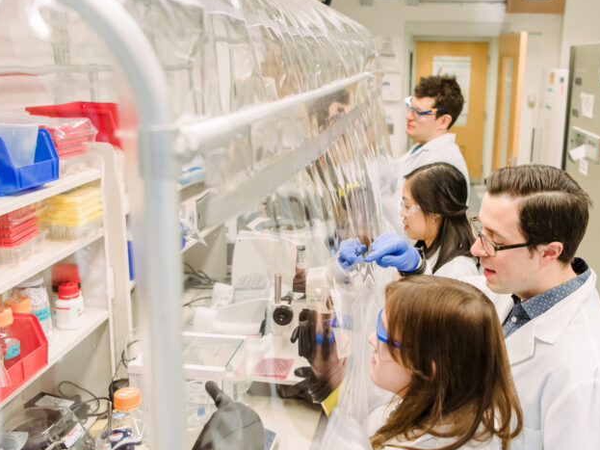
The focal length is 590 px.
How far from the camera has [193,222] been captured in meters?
0.61

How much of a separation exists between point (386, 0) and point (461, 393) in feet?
17.2

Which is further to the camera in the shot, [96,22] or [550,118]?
[550,118]

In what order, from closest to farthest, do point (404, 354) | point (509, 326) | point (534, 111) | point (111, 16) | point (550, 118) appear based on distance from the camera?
point (111, 16), point (404, 354), point (509, 326), point (550, 118), point (534, 111)

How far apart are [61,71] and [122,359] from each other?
1342mm

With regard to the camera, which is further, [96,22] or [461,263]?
[461,263]

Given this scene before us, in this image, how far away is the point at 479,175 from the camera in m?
6.79

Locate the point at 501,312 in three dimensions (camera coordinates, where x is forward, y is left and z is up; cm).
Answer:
(151, -53, -23)

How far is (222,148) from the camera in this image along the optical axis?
1.99 ft

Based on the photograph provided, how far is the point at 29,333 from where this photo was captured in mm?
1665

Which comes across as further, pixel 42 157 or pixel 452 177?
pixel 452 177

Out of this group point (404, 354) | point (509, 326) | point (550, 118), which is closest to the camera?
point (404, 354)

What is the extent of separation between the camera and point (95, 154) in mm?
1872

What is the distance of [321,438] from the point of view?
3.44 feet

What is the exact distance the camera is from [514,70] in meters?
4.74

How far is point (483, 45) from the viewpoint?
6.29 metres

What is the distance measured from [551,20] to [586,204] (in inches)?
186

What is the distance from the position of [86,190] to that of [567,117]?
3462mm

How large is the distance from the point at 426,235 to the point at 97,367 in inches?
46.9

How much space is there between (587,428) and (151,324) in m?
0.95

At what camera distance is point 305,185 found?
1058mm

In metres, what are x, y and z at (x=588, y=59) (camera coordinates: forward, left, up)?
(3.52, -1.83, 1.05)

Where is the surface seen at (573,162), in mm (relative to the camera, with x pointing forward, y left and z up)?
(3796, -1855, 424)
